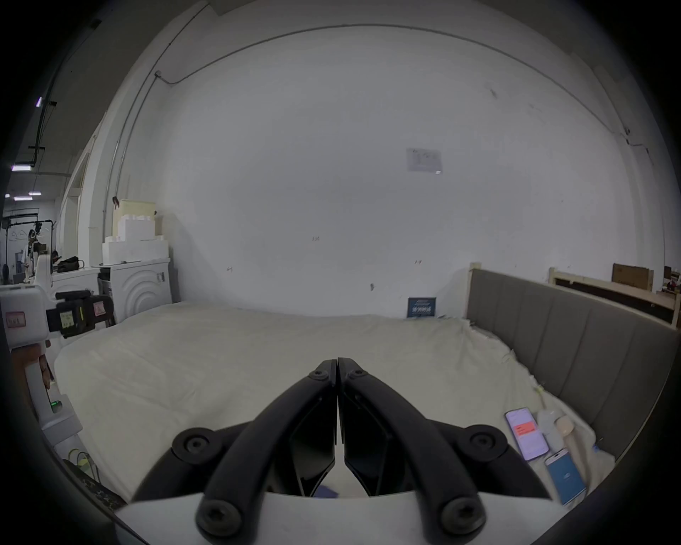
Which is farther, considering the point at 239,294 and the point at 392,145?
the point at 239,294

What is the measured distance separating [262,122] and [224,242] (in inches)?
36.74

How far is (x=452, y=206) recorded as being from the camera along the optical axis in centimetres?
105.5

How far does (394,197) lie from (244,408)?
3.906 ft

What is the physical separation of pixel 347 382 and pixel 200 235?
1672 millimetres

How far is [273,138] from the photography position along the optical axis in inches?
44.98

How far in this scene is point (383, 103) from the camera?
1017 mm

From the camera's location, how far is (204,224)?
1286 mm

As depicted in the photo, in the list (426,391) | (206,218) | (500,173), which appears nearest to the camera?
(426,391)

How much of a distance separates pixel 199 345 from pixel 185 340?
0.325 ft

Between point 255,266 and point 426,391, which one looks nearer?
point 426,391

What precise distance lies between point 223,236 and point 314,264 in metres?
0.712

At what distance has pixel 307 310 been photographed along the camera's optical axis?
124.2cm

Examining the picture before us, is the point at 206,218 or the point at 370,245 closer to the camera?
the point at 370,245

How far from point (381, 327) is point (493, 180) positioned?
1185mm

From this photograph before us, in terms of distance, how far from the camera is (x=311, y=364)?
640 mm

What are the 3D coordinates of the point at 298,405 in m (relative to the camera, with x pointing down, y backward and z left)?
(0.049, -0.063, 0.016)

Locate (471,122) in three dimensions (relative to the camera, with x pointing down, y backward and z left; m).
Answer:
(-1.046, -0.940, -0.906)

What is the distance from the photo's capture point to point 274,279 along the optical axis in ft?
4.103

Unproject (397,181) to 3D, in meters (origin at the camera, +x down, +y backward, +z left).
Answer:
(-0.541, -1.084, -0.332)

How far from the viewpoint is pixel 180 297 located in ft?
4.607

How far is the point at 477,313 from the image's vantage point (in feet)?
2.845

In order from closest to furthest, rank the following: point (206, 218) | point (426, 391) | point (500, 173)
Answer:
1. point (426, 391)
2. point (500, 173)
3. point (206, 218)
